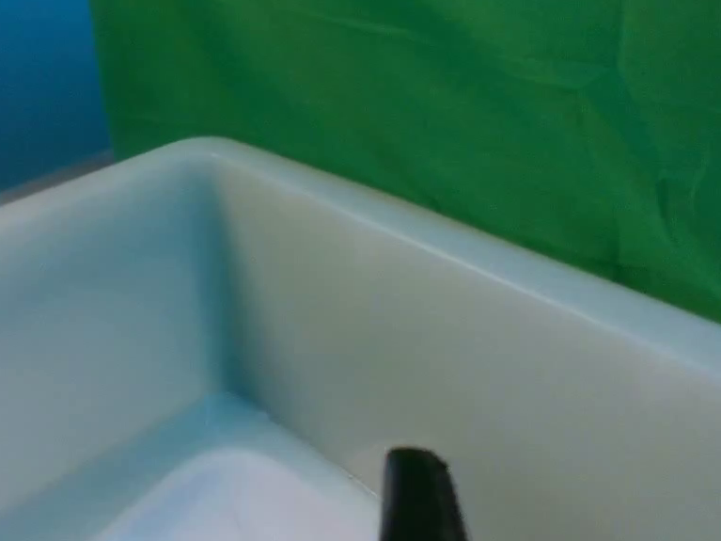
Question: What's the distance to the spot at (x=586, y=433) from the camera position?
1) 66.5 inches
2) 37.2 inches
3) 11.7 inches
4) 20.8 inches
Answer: 3

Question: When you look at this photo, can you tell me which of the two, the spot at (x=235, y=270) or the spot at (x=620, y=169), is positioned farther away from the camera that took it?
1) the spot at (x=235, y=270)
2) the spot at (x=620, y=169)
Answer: 1

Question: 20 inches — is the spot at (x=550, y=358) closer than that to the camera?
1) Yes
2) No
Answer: 1

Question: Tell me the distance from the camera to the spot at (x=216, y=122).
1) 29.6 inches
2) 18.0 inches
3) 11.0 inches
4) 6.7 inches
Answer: 2

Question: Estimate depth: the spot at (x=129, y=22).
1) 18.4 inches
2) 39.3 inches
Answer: 1

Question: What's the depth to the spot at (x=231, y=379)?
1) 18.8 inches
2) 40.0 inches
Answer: 1

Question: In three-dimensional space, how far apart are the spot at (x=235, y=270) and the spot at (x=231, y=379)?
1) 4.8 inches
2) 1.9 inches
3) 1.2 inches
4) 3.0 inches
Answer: 4

